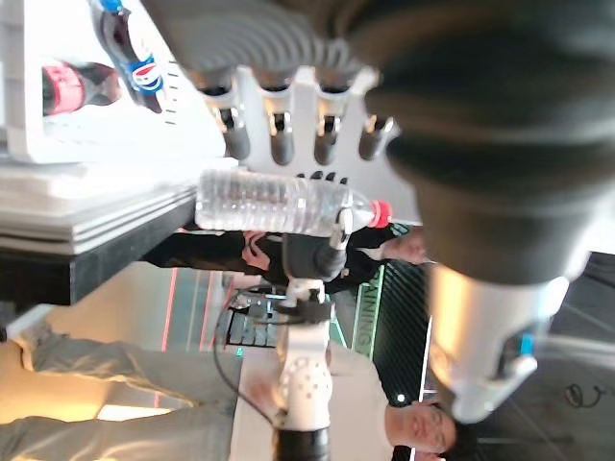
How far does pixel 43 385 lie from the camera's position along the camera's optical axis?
121.9cm

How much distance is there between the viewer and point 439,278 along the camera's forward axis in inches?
4.12

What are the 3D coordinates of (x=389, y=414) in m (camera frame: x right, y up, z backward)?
(0.229, -0.507, -0.917)

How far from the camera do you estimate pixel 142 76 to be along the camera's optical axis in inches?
18.23

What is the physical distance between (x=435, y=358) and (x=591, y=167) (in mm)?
91

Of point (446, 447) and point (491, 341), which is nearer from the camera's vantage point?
point (491, 341)

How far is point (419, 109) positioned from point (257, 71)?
0.076 meters

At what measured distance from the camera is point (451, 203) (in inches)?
3.17

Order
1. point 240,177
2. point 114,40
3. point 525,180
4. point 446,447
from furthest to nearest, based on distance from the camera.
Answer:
point 446,447 > point 114,40 > point 240,177 > point 525,180

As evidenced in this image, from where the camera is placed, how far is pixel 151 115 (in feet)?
1.797

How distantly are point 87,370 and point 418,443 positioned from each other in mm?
1142

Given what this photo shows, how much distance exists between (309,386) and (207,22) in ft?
1.070

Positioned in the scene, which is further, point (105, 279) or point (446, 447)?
point (446, 447)

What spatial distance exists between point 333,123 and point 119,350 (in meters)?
1.267

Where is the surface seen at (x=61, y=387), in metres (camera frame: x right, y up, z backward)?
(-1.119, -0.620, -1.330)

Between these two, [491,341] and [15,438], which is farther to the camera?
[15,438]

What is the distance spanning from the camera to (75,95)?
30.0 cm

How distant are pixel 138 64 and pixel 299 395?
1.657 feet

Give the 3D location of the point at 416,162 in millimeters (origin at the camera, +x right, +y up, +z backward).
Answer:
(25, 21, -75)

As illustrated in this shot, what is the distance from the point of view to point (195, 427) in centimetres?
89.6

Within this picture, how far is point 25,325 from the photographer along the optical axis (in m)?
0.120

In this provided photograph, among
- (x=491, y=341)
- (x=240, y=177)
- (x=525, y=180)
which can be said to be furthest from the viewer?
(x=240, y=177)

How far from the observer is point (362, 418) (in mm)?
909
